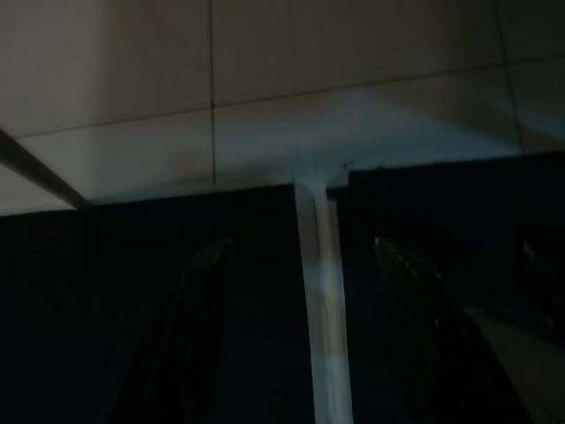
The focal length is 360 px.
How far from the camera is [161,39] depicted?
0.84 metres

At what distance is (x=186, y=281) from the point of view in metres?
0.08

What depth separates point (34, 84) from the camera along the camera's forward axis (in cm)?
85.1

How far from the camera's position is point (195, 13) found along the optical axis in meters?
0.84

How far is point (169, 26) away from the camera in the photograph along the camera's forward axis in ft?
2.75

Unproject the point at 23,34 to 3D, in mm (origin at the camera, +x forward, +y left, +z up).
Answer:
(880, 643, 432)

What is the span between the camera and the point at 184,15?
0.84 m

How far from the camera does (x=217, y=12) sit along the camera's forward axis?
0.83m

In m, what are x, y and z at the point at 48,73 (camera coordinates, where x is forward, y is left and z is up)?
(0.852, 0.563, 0.327)

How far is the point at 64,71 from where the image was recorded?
848 millimetres

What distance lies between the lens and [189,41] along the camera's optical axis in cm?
82.8
